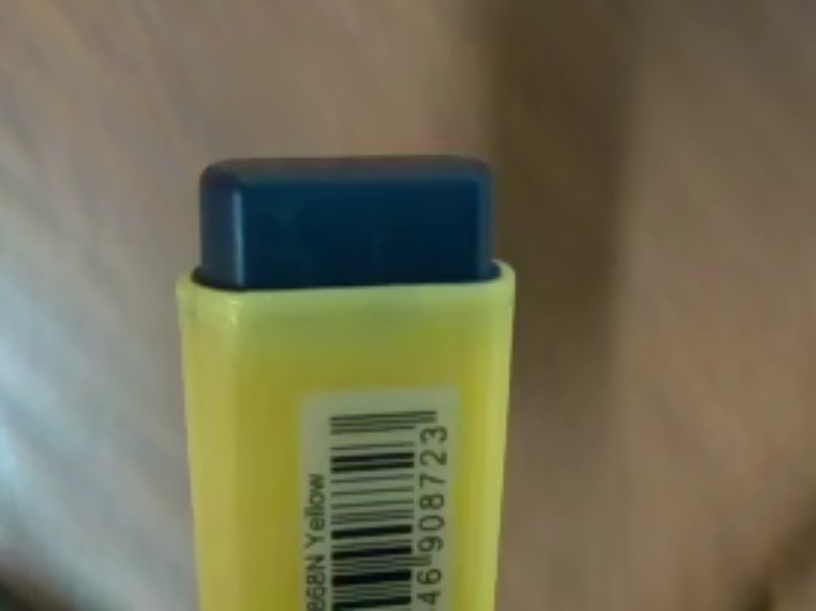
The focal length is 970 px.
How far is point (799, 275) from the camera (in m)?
0.195
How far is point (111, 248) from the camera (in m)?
0.184
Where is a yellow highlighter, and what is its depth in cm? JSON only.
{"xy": [349, 287], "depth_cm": 6.9}
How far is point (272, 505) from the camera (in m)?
0.072
